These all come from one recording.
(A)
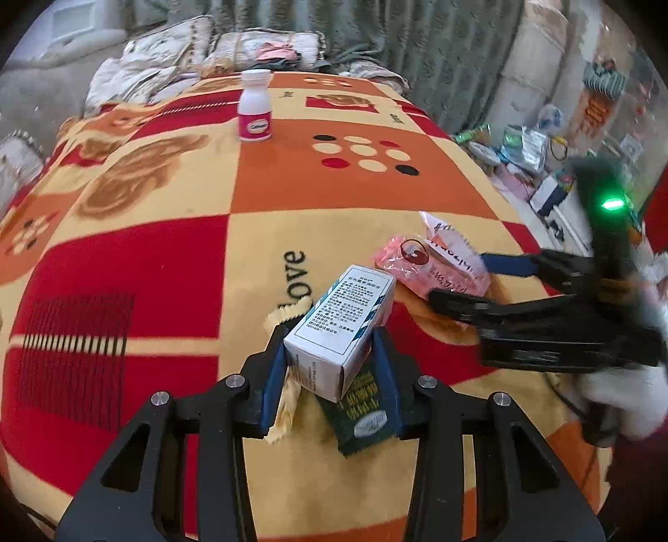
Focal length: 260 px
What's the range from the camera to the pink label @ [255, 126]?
Looks like 0.301 meters.
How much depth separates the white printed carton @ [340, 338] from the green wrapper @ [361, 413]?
0.029 meters.
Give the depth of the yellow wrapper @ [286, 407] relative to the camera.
0.129 meters.
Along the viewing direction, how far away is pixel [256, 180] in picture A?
I'd estimate 0.259 meters.
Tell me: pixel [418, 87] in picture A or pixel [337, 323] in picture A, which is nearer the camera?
Pixel [337, 323] in picture A.
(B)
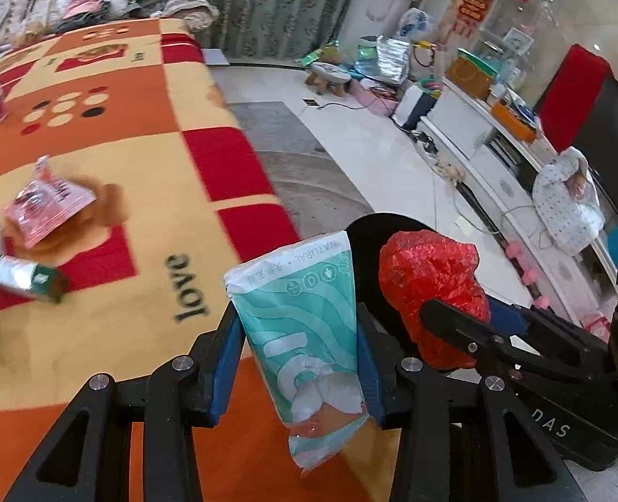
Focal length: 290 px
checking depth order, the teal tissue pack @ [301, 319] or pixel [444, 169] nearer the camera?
The teal tissue pack @ [301, 319] is the nearer one.
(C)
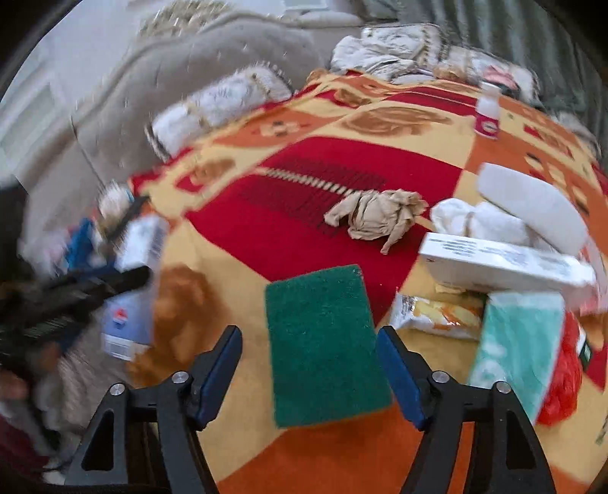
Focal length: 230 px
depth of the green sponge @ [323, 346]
Roughly 0.123 meters from the viewpoint.
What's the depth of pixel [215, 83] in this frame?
Close to 0.703 meters.
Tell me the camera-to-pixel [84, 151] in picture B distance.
Depth: 0.236 meters.
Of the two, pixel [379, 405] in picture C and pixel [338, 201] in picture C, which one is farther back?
I'd go with pixel [338, 201] in picture C.
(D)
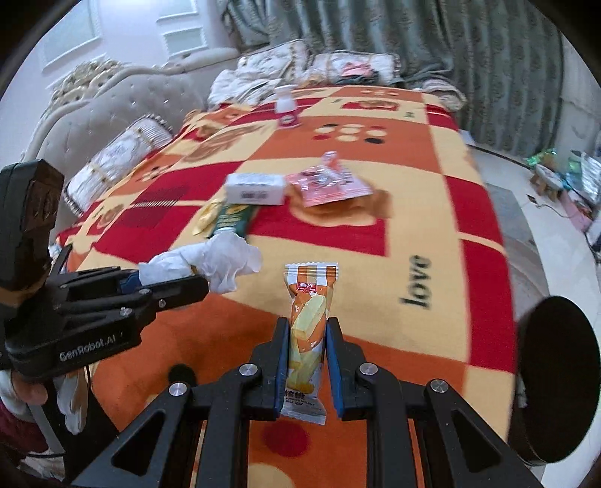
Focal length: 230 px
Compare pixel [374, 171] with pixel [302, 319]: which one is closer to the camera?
Pixel [302, 319] is in front.
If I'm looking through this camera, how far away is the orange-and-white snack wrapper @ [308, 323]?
0.102 meters, roughly.
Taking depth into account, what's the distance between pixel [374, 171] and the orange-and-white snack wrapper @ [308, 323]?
About 0.269 meters.
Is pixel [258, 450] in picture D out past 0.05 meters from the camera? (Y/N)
Y.
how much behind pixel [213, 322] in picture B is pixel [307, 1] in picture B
Around 1.334 meters, I think.
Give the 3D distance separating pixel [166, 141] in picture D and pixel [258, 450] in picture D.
approx 1.267 meters
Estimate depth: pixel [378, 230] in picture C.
Depth: 0.177 meters.
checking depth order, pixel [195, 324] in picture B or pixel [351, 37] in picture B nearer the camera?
pixel [195, 324] in picture B
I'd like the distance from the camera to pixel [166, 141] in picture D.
About 0.894 meters from the camera.
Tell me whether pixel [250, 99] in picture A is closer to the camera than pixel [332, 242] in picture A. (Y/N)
N.
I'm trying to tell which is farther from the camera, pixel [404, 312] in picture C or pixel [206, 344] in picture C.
It would be pixel [206, 344] in picture C.
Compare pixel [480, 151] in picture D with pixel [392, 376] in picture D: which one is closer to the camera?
Going with pixel [392, 376] in picture D.
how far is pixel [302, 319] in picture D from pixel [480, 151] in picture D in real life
The distance is about 2.052 meters.
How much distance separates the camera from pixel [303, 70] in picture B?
1.847 meters.
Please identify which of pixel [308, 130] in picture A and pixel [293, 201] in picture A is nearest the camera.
Should be pixel [293, 201] in picture A.
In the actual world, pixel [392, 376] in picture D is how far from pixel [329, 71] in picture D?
It comes to 1.726 meters.
